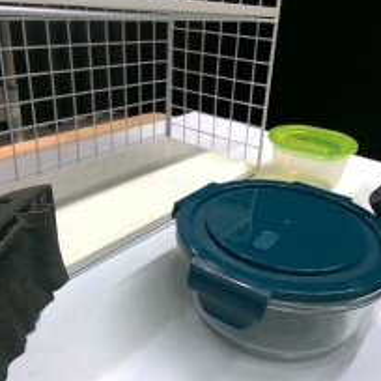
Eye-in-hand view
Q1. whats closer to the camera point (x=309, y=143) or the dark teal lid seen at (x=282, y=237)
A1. The dark teal lid seen at (x=282, y=237).

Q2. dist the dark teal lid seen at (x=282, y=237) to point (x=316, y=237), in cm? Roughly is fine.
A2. 2 centimeters.

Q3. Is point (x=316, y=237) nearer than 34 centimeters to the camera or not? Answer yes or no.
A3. Yes.

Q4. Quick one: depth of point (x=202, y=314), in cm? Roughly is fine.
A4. 28 centimeters.

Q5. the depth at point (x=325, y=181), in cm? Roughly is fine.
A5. 45 centimeters.

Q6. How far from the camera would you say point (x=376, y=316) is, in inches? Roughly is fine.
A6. 11 inches.

